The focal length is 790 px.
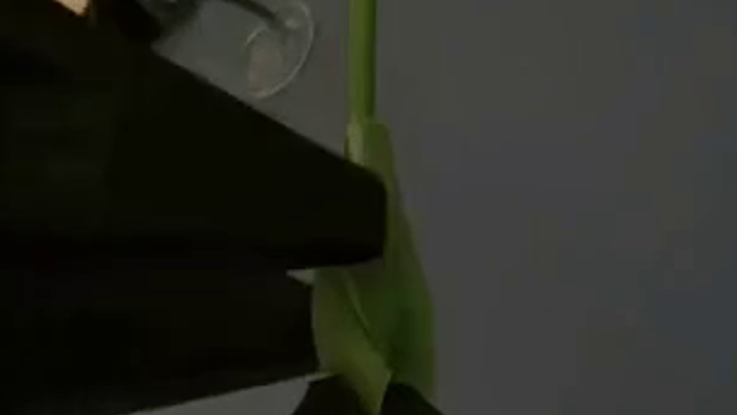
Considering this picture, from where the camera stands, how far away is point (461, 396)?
0.998 ft

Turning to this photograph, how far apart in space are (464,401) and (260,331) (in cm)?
19.3

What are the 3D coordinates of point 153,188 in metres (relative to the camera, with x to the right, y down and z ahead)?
(-0.025, -0.002, 0.092)

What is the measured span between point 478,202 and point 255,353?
218mm

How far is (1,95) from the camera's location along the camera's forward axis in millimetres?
93

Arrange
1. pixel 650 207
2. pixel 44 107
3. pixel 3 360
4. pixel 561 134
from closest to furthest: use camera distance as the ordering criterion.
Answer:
pixel 44 107, pixel 3 360, pixel 650 207, pixel 561 134

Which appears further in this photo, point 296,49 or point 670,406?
point 296,49

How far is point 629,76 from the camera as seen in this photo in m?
0.313

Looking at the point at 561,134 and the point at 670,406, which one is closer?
the point at 670,406

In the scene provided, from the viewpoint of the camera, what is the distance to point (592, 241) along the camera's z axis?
11.66 inches

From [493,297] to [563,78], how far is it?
9.3 centimetres

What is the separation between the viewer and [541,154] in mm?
322

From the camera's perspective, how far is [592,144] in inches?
12.25

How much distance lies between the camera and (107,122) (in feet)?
0.309

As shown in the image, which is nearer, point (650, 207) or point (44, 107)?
point (44, 107)

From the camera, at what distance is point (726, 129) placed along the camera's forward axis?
11.13 inches

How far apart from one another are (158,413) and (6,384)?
29.6 cm

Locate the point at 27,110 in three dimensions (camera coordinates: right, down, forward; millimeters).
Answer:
(-41, -12, 93)

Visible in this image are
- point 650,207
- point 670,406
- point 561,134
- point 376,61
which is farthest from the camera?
point 376,61

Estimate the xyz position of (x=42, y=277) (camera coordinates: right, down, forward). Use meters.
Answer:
(-0.056, 0.012, 0.130)

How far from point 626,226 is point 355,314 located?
8.02 inches

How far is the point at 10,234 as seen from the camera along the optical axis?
89 mm

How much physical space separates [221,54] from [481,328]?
254mm
